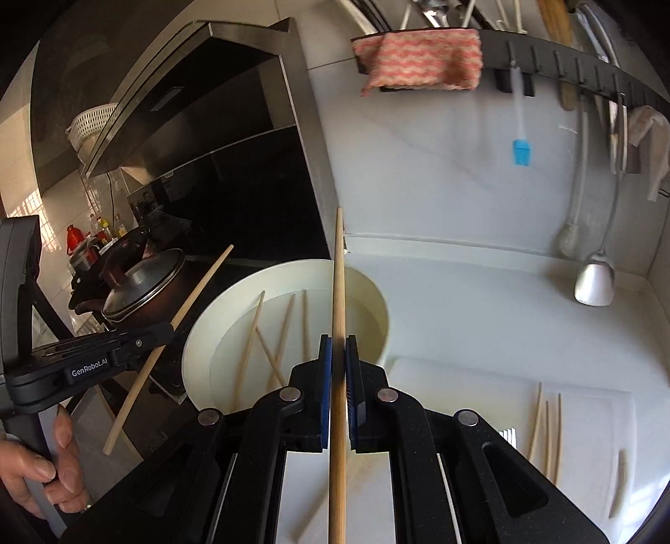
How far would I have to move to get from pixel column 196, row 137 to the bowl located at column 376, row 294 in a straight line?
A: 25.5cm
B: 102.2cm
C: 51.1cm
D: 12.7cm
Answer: C: 51.1cm
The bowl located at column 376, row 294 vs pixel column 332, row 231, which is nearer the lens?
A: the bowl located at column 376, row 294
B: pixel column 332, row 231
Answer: A: the bowl located at column 376, row 294
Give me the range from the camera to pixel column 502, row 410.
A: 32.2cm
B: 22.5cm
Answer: B: 22.5cm
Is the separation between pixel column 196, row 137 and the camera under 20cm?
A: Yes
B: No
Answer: B: No
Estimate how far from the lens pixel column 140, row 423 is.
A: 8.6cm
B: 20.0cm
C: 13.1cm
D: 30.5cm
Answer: D: 30.5cm
